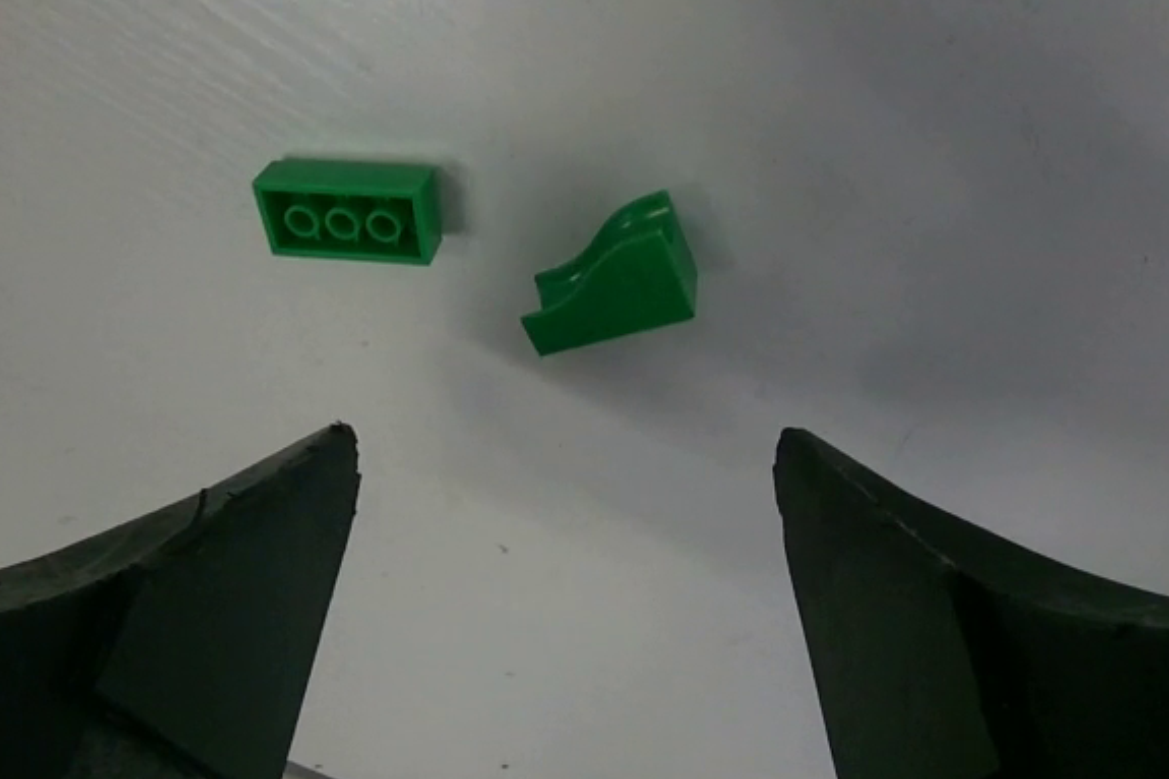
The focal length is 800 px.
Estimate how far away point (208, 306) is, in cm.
17.9
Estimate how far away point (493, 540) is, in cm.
22.0
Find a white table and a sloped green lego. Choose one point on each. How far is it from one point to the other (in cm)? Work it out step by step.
White table: at (982, 43), depth ≈ 12.3 cm
Sloped green lego: at (617, 279), depth ≈ 14.3 cm
Gap in the image plane ≈ 6.7 cm
Depth gap = 14.3 - 12.3 = 2.0 cm
Distance = √(gap in the image plane² + depth gap²) = √(6.7² + 2.0²) = 7.0 cm
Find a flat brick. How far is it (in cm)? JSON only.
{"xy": [346, 212], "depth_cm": 14.6}
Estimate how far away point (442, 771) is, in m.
0.323
